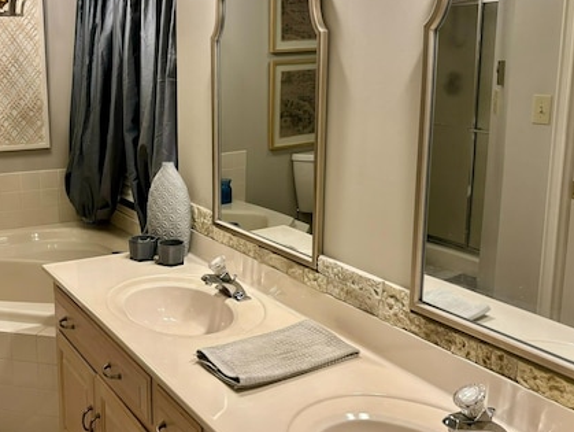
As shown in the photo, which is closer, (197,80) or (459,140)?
(459,140)

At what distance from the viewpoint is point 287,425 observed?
1353mm

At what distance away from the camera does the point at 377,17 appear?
5.33ft

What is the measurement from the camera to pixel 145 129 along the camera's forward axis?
2.81m

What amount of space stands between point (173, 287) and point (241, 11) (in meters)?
0.91

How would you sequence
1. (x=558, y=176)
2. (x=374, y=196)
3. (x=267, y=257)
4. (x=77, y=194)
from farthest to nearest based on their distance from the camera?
1. (x=77, y=194)
2. (x=267, y=257)
3. (x=374, y=196)
4. (x=558, y=176)

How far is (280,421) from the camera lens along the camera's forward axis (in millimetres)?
1365

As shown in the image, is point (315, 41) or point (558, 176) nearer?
point (558, 176)

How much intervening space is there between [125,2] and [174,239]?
1.18 metres

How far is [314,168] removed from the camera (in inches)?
74.2

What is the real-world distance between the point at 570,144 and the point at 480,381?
1.70 feet

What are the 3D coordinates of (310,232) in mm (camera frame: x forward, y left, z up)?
(1925, -64, -46)

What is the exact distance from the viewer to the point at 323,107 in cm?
180

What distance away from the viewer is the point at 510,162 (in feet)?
4.62

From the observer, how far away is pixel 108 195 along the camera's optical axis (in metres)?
3.37

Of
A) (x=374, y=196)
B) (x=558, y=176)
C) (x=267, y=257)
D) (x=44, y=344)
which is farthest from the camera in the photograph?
(x=44, y=344)

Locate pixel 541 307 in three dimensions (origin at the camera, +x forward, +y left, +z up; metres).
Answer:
(1.38, -0.50, -0.18)

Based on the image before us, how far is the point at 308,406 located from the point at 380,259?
0.45 m

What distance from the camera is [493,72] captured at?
4.59 ft

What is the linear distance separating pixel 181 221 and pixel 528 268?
137 cm

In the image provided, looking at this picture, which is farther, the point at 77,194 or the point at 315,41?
the point at 77,194

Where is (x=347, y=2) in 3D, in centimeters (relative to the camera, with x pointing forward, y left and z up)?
(171, -15, 54)

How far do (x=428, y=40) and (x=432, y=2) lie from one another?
0.08 metres
